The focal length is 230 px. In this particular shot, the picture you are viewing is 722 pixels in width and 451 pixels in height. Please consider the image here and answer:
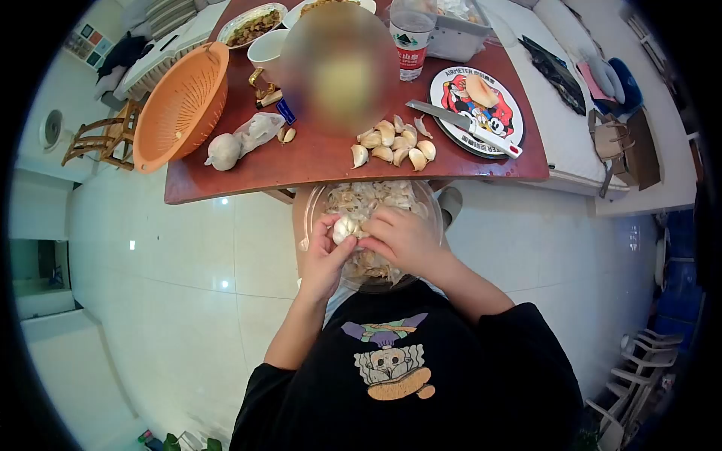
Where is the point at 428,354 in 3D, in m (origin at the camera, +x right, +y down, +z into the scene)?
(0.110, 0.196, 0.322)

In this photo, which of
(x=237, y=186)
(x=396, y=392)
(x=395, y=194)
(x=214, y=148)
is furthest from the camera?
(x=395, y=194)

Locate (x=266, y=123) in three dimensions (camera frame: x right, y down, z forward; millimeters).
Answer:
(-138, -161, 292)

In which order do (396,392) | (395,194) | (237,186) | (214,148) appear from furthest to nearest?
(395,194)
(237,186)
(214,148)
(396,392)

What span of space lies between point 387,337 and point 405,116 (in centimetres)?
32.3

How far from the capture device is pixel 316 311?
327 mm

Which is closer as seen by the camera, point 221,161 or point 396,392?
point 396,392

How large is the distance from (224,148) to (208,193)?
0.095 m

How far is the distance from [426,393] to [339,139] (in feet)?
1.163

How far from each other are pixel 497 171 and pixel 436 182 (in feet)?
1.437

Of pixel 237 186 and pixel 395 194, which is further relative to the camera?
pixel 395 194

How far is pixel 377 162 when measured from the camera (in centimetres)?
33.5

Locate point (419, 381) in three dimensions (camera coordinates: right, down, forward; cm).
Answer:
(6.0, 14.9, 19.1)

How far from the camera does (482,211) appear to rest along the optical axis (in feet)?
3.163

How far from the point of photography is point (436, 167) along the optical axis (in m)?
0.331

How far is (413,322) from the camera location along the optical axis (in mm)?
281

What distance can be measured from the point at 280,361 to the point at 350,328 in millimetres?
145

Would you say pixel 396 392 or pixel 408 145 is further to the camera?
pixel 408 145

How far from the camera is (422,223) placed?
12.32 inches

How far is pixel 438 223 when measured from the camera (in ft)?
1.270

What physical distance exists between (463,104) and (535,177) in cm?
19.1

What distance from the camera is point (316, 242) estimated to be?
0.333 m

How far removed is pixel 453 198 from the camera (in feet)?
2.987
